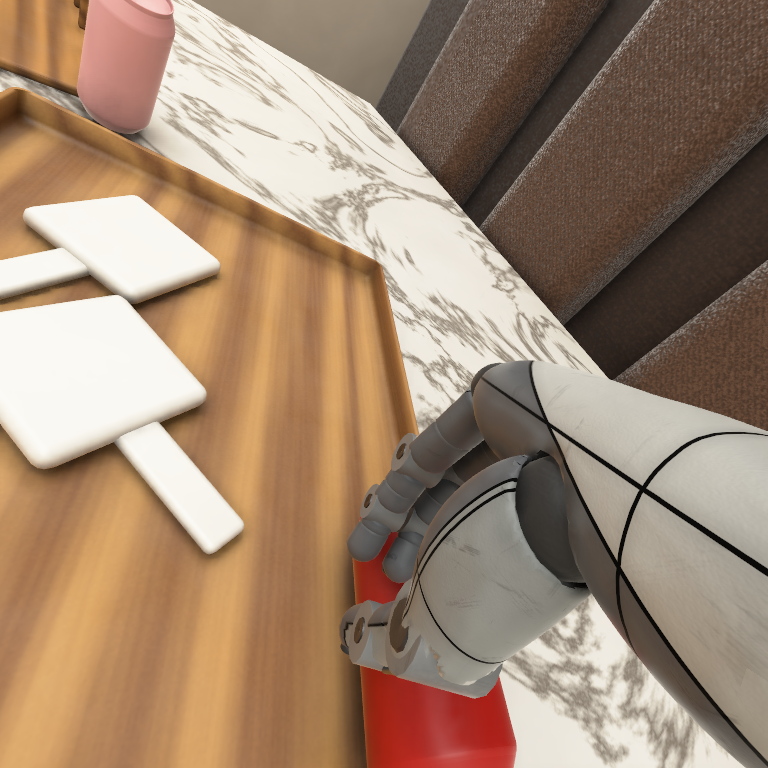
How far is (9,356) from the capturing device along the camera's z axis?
0.208 meters

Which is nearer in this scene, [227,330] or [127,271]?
[127,271]

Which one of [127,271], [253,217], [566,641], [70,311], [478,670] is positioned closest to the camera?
[478,670]

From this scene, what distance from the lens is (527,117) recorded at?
40.85 inches

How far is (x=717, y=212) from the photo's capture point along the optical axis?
2.498 ft

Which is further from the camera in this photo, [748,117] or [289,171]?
[748,117]

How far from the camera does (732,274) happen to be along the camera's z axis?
29.32 inches

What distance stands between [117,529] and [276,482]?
8.4cm

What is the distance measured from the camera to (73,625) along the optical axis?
0.168 meters

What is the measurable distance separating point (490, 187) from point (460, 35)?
1.152ft

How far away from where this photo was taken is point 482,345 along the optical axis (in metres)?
0.562

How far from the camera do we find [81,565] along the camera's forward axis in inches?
7.14

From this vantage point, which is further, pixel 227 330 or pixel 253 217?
pixel 253 217

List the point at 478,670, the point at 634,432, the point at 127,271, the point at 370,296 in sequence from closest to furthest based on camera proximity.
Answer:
the point at 634,432 < the point at 478,670 < the point at 127,271 < the point at 370,296

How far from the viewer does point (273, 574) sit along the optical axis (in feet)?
0.727

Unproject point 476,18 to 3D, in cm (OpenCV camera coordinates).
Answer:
(21.5, -84.8, 100.5)

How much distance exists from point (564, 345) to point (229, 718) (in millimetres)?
714

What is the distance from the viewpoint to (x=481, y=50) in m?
0.994

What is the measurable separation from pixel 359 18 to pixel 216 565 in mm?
2069

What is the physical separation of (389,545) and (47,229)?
0.287 meters

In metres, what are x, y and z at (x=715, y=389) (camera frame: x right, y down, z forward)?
(0.508, 0.008, 0.664)

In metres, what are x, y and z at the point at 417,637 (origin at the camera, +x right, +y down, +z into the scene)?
(0.008, 0.058, 0.100)

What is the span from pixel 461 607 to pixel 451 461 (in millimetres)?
75
